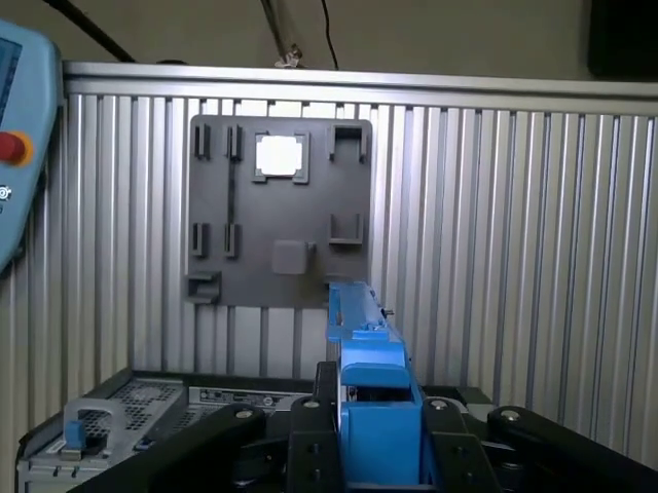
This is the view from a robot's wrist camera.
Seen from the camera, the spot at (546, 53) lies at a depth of 126.4 centimetres.
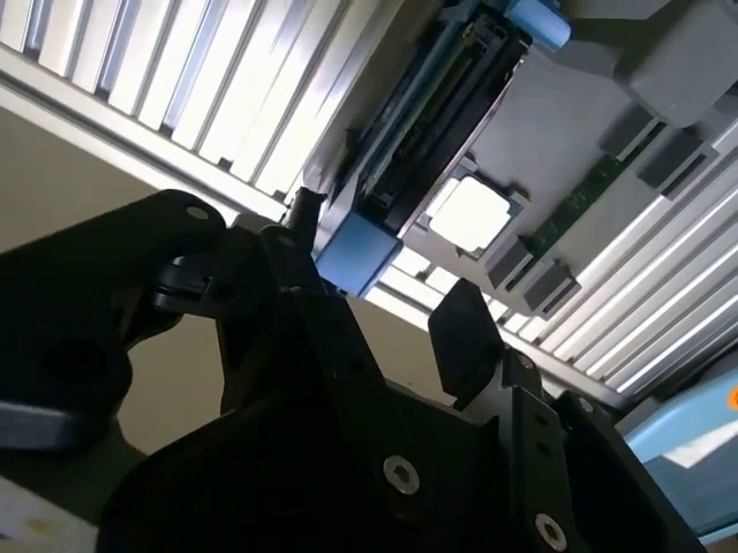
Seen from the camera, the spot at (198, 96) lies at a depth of 27.8 centimetres.
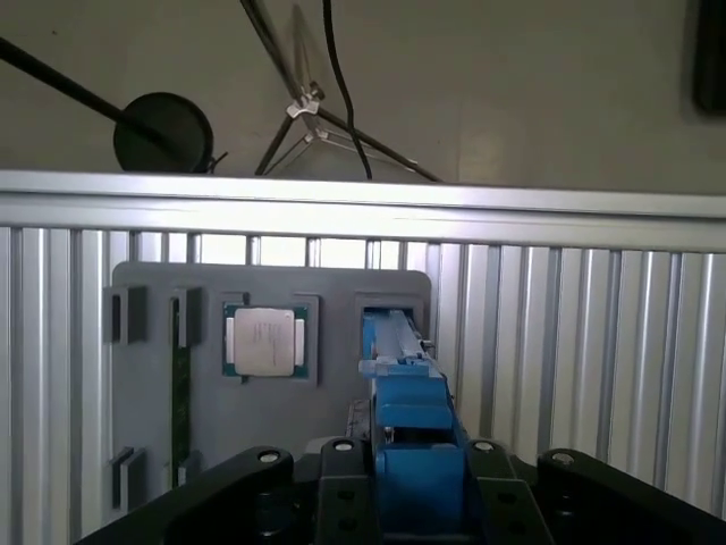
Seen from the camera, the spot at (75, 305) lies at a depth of 29.6 centimetres.
